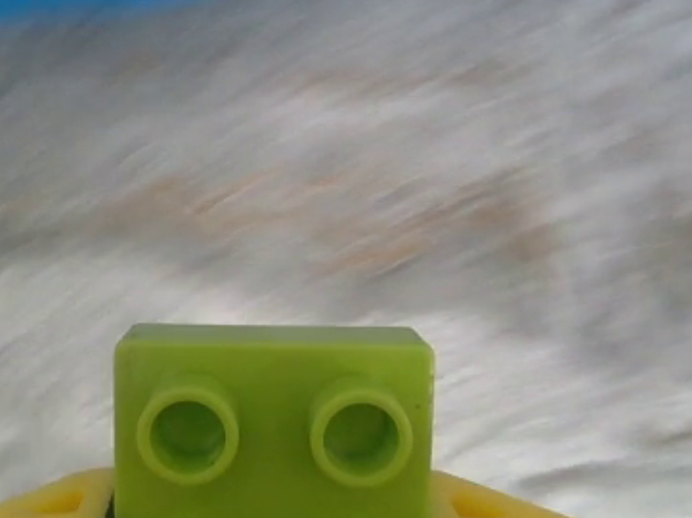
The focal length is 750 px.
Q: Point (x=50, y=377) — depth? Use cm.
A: roughly 18.6 cm
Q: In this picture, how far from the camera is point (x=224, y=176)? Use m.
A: roughly 0.205 m
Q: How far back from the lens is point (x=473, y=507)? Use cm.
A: roughly 8.2 cm
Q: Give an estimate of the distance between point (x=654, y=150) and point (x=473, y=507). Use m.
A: roughly 0.196 m
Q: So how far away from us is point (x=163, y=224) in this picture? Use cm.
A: roughly 19.9 cm
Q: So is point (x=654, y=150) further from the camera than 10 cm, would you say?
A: yes
